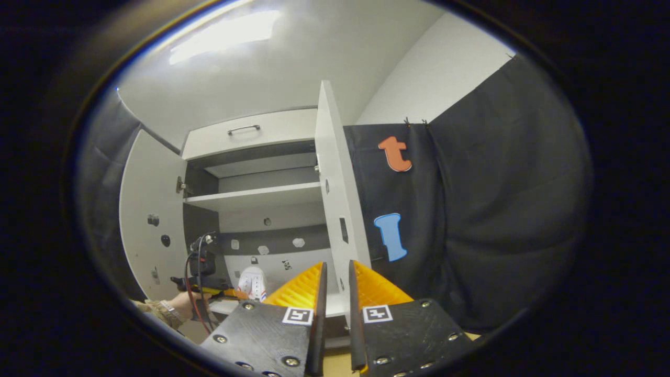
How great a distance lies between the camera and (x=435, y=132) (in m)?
1.065

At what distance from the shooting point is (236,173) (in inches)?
26.63

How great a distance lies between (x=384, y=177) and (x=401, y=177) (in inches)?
4.53

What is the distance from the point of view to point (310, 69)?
1.416 meters

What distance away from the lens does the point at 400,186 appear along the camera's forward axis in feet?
3.220

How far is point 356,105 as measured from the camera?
2280 millimetres

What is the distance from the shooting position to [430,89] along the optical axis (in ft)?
3.644

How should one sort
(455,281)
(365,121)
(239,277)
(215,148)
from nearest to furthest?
(215,148), (239,277), (455,281), (365,121)

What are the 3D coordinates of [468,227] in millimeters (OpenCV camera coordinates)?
(766, 230, 733)

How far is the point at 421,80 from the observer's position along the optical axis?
1.190 meters

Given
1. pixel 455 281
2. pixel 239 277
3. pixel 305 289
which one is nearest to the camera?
pixel 305 289

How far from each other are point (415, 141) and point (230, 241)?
134.8 centimetres

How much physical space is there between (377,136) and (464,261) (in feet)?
3.647

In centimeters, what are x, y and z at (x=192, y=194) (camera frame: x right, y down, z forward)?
(-52.8, 0.8, 45.1)

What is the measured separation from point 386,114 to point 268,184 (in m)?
1.800

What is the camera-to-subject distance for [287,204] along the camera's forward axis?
2.363ft

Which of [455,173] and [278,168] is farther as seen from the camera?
[455,173]

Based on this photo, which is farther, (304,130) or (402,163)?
(402,163)

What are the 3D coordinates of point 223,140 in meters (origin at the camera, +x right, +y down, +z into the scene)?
(-0.392, -0.205, 0.464)

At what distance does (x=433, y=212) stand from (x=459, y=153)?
0.479m

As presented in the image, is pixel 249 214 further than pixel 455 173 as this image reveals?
No

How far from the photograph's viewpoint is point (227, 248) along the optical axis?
24.20 inches

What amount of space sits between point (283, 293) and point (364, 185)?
36.08 inches
